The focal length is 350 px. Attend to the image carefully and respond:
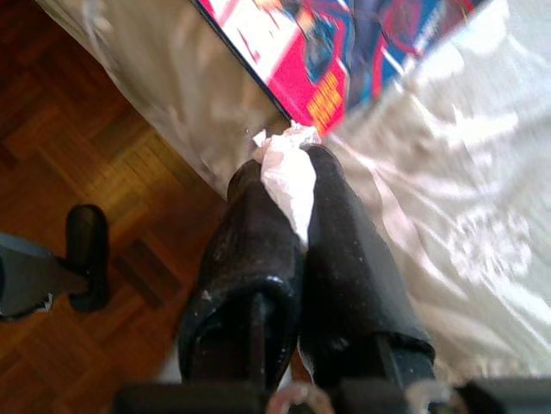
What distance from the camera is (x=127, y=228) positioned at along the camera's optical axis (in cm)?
69.1

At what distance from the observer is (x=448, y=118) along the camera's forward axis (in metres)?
0.247

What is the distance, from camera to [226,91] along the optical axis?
0.251 meters

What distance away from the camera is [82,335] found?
69.5 cm

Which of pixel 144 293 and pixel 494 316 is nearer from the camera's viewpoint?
pixel 494 316

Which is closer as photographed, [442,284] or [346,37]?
[346,37]

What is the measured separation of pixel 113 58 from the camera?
29.1 cm

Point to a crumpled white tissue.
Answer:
(288, 177)

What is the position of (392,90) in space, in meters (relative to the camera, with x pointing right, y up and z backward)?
(0.082, 0.078, -0.239)

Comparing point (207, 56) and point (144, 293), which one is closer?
point (207, 56)

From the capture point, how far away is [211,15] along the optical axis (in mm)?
232

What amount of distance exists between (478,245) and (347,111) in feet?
0.462

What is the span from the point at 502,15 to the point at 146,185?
2.021 ft

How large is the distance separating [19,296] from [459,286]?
1.695ft

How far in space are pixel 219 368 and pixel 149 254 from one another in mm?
674

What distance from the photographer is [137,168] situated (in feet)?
2.249

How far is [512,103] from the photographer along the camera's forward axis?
0.249m

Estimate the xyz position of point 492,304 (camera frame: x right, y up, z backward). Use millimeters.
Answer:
(166, -77, -262)
